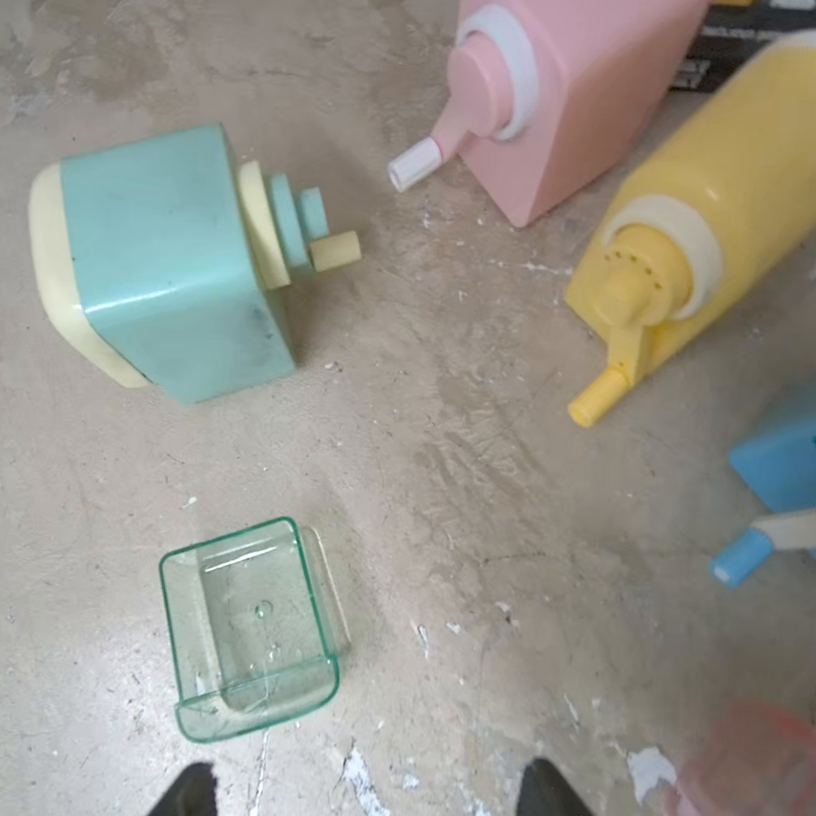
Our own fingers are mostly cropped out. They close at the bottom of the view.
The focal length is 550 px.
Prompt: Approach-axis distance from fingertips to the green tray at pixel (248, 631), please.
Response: 10.4cm

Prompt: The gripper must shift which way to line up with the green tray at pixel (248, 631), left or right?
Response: left

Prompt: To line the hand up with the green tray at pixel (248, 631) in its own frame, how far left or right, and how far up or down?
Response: left: 4.6cm, down: 5.6cm

